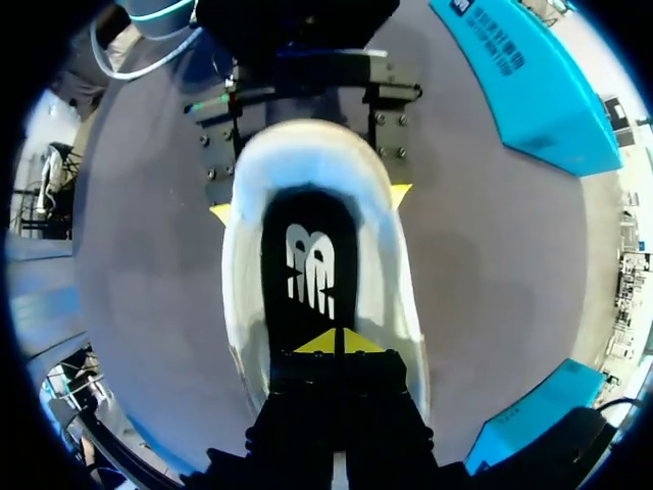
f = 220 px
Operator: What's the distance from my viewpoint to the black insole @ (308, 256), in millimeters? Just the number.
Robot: 124
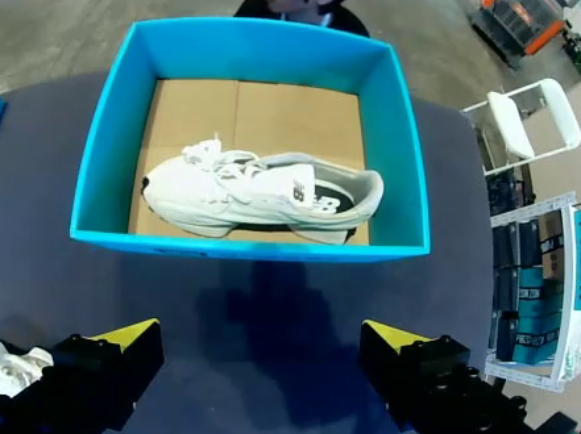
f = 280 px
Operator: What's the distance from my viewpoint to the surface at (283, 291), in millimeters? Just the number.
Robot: 373
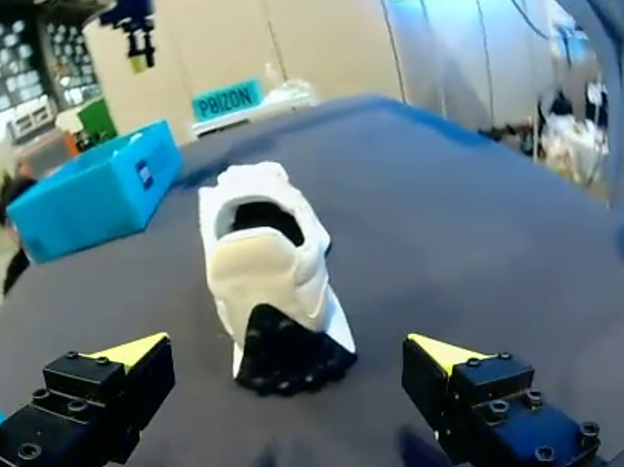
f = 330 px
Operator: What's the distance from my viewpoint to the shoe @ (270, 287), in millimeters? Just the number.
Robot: 193
